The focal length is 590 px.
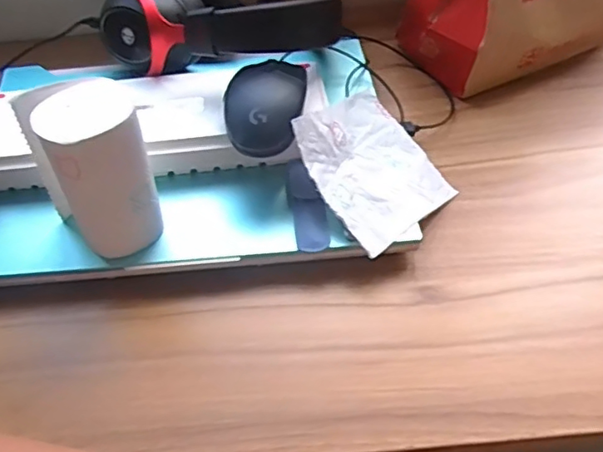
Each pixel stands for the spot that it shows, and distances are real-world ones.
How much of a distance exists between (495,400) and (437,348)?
0.158ft

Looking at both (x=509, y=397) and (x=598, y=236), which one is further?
(x=598, y=236)

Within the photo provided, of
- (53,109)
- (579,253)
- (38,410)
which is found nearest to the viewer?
(53,109)

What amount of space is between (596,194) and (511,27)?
15.9 cm

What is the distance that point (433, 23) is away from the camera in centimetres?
55.7

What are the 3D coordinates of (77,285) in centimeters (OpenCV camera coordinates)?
(-16.6, 4.4, 42.4)

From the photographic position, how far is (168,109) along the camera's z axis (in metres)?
0.492

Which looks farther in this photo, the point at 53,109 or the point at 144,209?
the point at 144,209

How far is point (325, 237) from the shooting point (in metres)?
0.444

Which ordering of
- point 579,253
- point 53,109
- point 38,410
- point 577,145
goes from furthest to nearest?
point 577,145 > point 579,253 > point 38,410 > point 53,109

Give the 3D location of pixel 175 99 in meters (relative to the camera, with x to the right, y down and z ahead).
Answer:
(-0.109, -0.109, 0.498)

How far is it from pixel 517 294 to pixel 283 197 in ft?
0.613

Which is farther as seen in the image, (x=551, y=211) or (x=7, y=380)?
(x=551, y=211)

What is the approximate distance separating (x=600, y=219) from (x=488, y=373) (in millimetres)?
172

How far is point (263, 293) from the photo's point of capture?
44.3 centimetres

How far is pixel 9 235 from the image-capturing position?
441mm

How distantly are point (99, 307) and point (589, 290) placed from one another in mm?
358

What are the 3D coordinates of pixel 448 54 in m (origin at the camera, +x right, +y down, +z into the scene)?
(0.134, -0.158, 0.564)

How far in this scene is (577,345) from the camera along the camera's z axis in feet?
1.426

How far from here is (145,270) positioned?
430mm

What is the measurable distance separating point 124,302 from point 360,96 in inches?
10.30

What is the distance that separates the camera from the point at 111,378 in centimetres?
39.7

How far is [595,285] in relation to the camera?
1.515 ft
